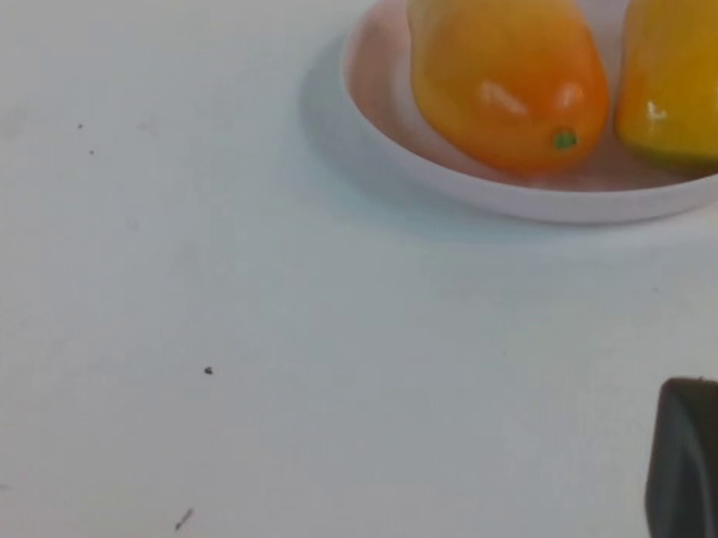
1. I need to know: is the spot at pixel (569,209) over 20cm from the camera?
yes
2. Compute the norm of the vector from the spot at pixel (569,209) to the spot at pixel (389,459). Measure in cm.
Close to 10.7cm.
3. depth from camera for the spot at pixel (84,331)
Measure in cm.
Looks like 30.5cm.
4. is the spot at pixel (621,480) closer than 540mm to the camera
yes
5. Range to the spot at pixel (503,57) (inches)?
Depth: 11.8in.
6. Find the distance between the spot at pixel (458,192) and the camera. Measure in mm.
About 319mm.
